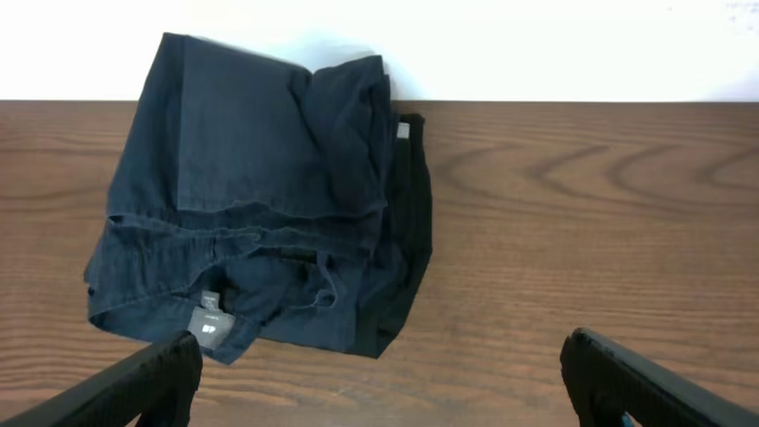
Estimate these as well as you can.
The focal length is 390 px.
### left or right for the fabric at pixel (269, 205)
Left.

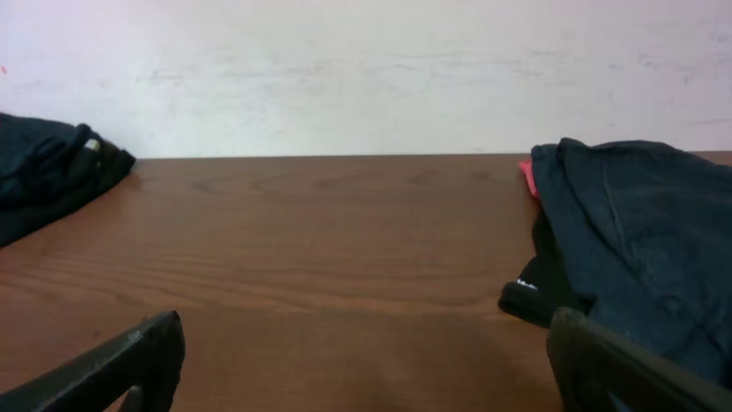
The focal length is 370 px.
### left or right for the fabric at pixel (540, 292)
Right.

